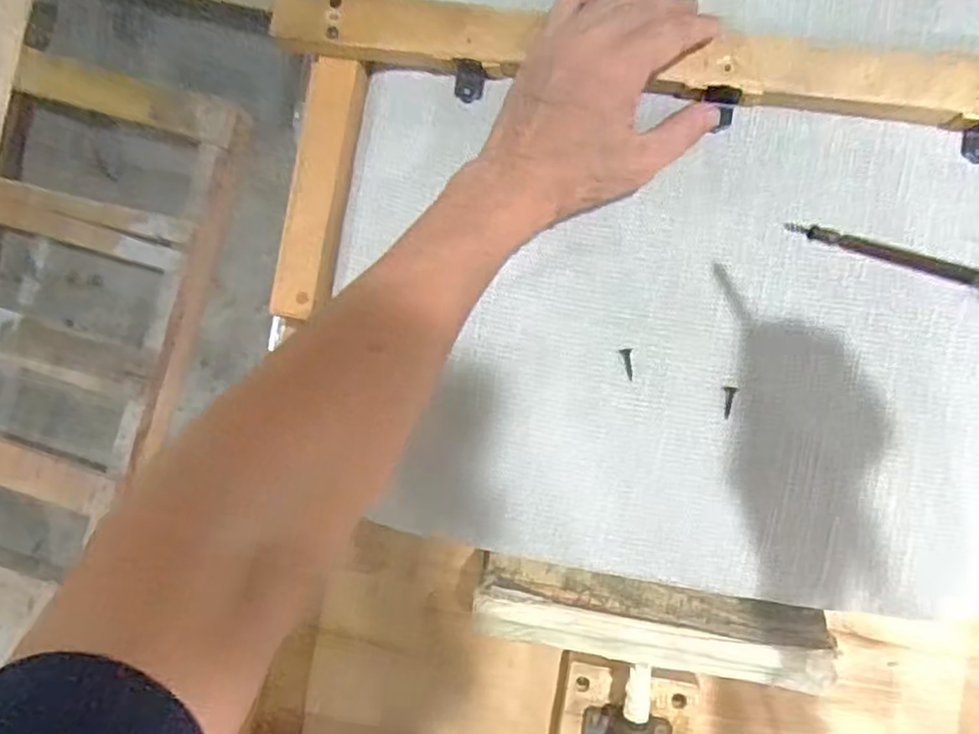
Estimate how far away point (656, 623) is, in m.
0.379
